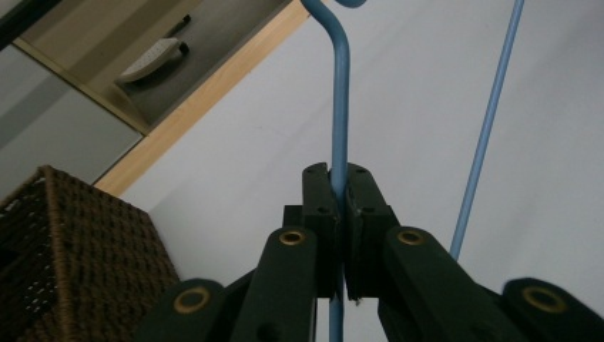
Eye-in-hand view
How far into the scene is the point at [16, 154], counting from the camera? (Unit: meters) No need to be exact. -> 1.14 meters
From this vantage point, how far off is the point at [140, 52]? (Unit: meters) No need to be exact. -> 1.27 meters
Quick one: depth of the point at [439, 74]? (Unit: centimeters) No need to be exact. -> 31 centimeters
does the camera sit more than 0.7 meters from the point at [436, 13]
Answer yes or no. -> no
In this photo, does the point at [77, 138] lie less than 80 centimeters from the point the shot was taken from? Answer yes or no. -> no
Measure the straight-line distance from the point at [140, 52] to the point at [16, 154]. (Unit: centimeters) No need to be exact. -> 60 centimeters
